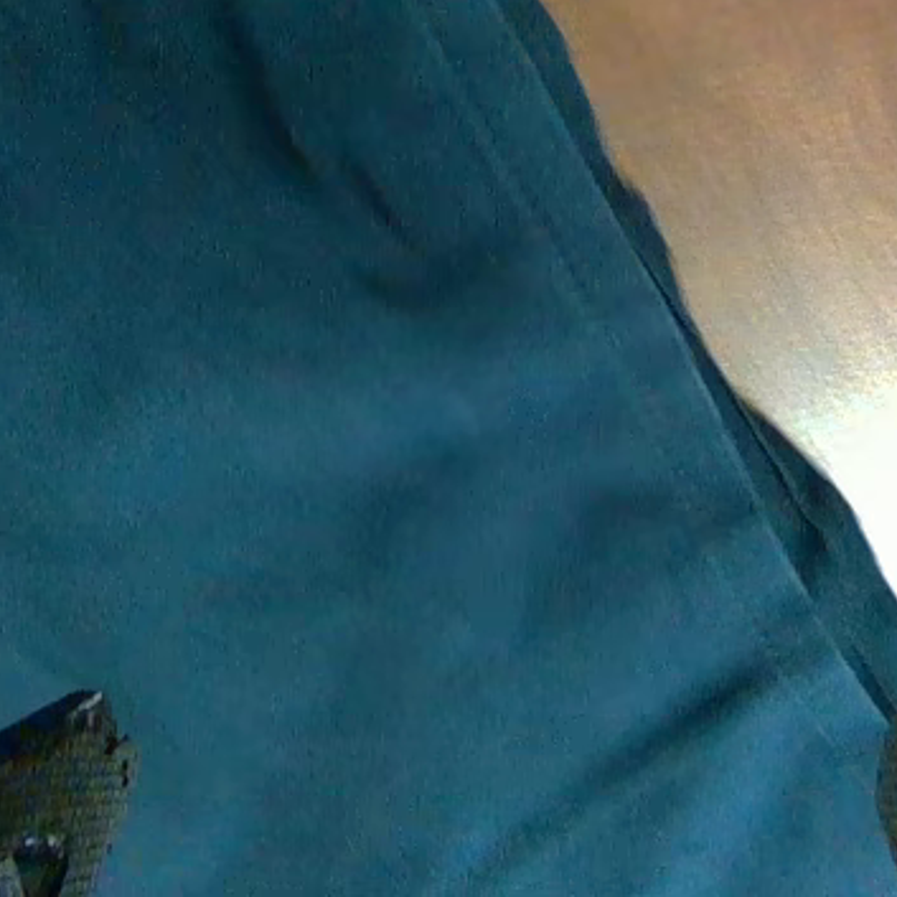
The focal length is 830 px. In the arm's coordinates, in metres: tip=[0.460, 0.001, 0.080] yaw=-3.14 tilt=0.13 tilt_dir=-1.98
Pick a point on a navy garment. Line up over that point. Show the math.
Navy garment: at (222, 423)
Where the gripper would land: (482, 477)
Offset right in the image ≈ -0.053 m
Offset up in the image ≈ 0.012 m
Image right, in the arm's axes = (cos(yaw), sin(yaw)) = (cos(-3.14), sin(-3.14)) = (-1.000, -0.002)
Image up, in the arm's axes = (-sin(yaw), cos(yaw)) = (0.002, -1.000)
Move = offset right × image right + offset up × image up = -0.053 × (-1.000, -0.002) + 0.012 × (0.002, -1.000) = (0.053, -0.012) m
Goal = tip + move = (0.460, 0.001) + (0.053, -0.012) = (0.513, -0.011) m
Distance to move = √(0.053² + (-0.012)²) = 0.054 m
Lined up before the move (within 0.02 m)? 0.054 ≥ 0.02, so no
